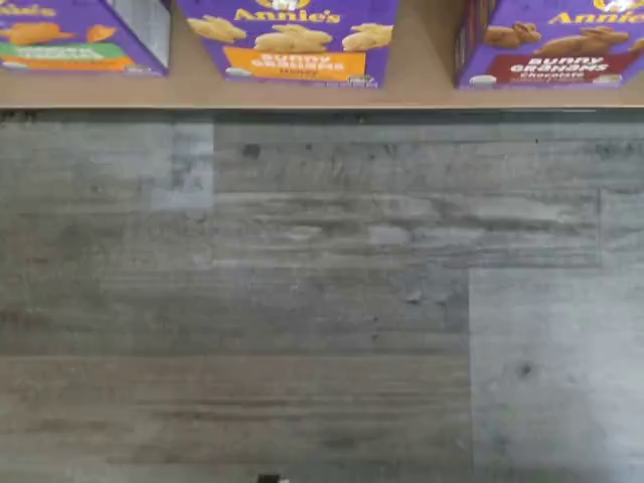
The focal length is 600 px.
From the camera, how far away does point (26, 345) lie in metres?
0.594

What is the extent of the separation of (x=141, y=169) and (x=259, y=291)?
0.167 m

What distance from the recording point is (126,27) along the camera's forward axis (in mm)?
429

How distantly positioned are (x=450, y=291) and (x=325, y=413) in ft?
0.549

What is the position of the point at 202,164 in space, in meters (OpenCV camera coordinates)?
(-0.126, -0.086, 0.597)

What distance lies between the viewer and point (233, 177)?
0.596 m

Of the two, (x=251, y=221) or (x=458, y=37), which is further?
(x=251, y=221)

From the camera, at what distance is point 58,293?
59.6 centimetres

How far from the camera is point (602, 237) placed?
22.93 inches

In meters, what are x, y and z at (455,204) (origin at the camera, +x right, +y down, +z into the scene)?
(0.121, -0.046, 0.589)

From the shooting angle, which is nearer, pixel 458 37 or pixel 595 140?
pixel 458 37

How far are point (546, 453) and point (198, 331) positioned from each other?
1.149 feet

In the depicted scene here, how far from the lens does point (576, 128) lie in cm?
58.9

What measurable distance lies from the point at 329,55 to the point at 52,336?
1.250ft

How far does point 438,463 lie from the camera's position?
0.577 metres

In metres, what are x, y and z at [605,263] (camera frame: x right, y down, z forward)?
(0.261, 0.010, 0.581)

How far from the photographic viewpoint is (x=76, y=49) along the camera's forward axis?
0.468 metres

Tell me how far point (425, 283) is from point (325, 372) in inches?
5.09

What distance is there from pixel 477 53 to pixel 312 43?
120 mm

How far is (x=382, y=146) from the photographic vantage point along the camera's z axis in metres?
0.594
